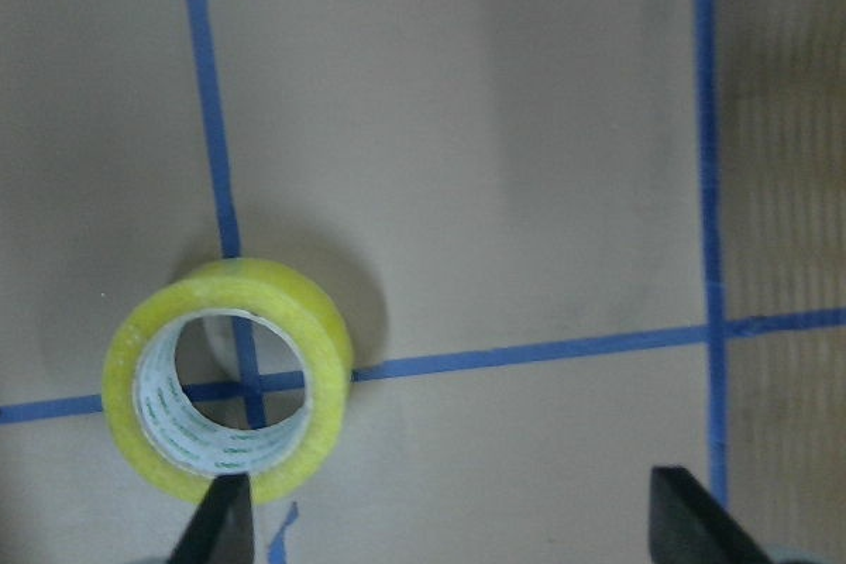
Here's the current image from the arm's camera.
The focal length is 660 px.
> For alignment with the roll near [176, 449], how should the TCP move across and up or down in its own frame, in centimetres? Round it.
12 centimetres to the left / 5 centimetres down
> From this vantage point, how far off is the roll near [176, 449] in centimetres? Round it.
~31 centimetres
